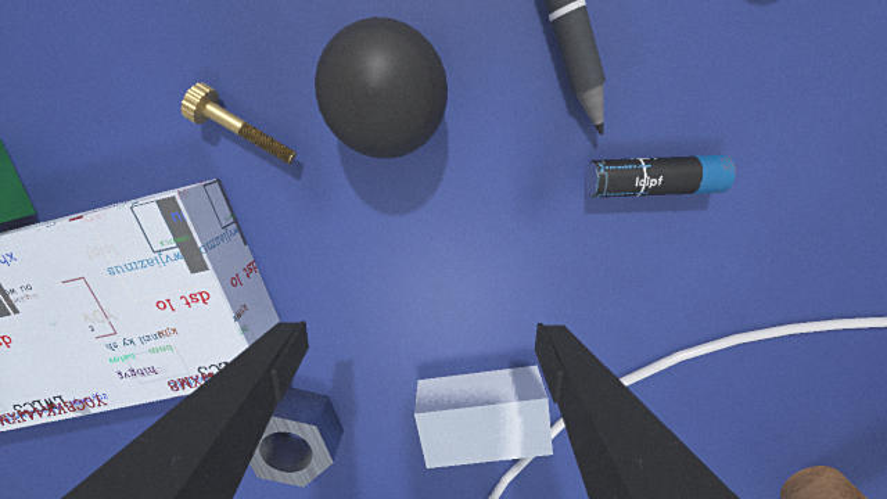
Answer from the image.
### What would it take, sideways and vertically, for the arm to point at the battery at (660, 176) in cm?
8.6 cm right, then 4.2 cm up

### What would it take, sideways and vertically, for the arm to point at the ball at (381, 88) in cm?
1.0 cm left, then 7.2 cm up

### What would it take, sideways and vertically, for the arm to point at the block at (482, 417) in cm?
2.4 cm right, then 6.1 cm down

